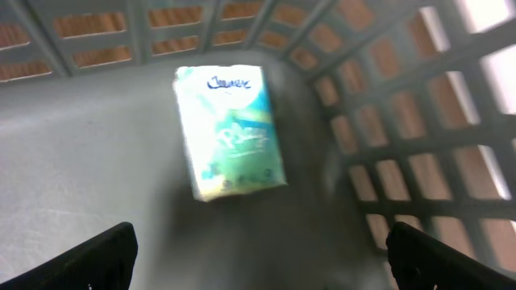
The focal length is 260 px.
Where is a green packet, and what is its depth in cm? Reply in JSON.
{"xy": [235, 163], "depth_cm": 14.6}
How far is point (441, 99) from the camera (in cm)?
12.4
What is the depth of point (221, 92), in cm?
14.9
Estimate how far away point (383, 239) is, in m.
0.177
